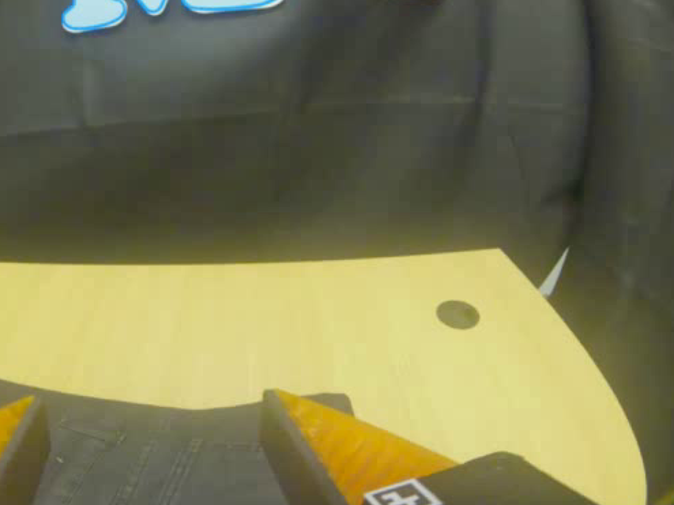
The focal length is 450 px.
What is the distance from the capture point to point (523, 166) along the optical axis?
2.455 feet

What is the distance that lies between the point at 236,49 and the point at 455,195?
17.88 inches

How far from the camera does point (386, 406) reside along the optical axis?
40.9cm

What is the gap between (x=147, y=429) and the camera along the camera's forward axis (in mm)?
332

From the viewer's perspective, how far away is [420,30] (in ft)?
2.06

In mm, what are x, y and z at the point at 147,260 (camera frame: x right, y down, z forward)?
(-318, 19, 699)

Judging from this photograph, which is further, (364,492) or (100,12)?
(100,12)

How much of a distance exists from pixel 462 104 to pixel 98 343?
2.205 ft

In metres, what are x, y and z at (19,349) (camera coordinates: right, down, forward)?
(-0.329, 0.132, 0.378)

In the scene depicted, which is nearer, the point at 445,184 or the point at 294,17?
the point at 294,17

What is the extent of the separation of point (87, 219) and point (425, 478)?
72.2 cm

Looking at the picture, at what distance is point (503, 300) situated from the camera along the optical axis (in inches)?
23.46

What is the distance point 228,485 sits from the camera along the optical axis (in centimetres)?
30.3

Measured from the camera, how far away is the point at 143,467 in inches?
11.69

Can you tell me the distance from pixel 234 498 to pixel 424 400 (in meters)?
0.21

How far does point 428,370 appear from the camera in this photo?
46.1 cm

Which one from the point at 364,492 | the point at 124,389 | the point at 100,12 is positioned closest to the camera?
the point at 364,492
